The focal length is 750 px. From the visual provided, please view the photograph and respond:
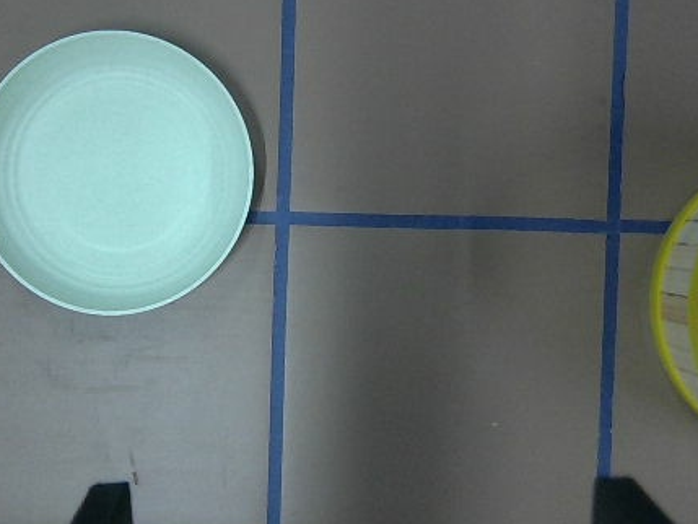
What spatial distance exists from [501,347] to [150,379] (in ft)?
0.855

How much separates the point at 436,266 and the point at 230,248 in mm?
153

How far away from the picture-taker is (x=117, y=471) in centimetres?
55.7

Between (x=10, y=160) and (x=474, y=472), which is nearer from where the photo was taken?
(x=10, y=160)

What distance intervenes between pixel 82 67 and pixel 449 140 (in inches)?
10.77

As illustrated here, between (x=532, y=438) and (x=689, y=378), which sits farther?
(x=532, y=438)

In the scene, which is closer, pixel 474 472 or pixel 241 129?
pixel 241 129

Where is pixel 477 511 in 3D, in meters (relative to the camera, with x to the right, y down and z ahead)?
(0.094, 0.184, 0.574)

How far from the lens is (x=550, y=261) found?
565mm

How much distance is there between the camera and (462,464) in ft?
1.874

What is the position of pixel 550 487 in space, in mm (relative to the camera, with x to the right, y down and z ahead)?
(148, 166, 575)

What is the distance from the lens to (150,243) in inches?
21.41

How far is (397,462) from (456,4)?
341 millimetres

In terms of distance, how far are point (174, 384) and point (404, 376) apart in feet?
0.557

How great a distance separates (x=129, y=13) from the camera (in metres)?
0.537

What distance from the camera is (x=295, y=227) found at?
1.816 ft

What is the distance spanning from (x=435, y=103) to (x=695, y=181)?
199 mm

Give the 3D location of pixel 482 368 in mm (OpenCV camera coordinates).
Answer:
(98, 78, 567)

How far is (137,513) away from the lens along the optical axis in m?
0.560

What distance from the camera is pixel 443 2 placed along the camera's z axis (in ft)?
1.802

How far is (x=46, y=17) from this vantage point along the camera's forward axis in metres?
0.533
